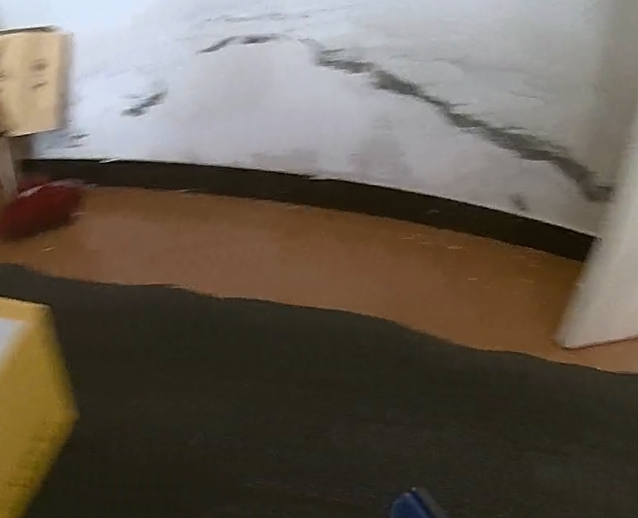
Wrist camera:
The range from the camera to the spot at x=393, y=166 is 1.6 metres.
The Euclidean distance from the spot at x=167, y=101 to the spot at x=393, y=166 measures 0.7 metres.
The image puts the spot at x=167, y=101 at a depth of 1.5 metres.
